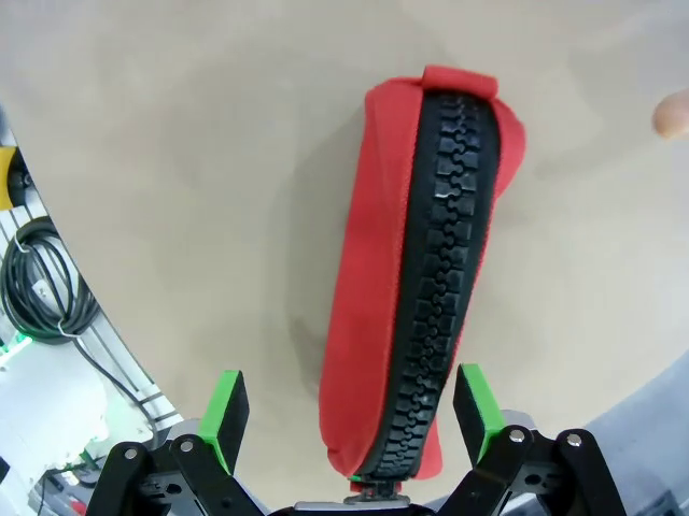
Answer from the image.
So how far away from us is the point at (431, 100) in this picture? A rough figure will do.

13 centimeters

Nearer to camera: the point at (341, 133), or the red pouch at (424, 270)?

the red pouch at (424, 270)

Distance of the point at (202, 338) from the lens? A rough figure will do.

25 centimeters

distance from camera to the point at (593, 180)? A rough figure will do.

22 centimeters

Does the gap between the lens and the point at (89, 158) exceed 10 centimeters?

yes

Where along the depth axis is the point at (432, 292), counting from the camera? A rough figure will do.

13 centimeters

